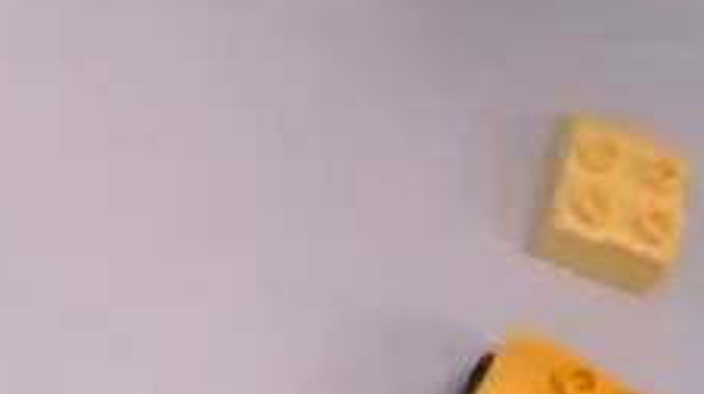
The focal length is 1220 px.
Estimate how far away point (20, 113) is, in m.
0.338
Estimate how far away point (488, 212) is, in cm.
33.3
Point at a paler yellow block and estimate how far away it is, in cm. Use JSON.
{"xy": [615, 203], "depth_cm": 31.4}
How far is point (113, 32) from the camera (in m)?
0.356
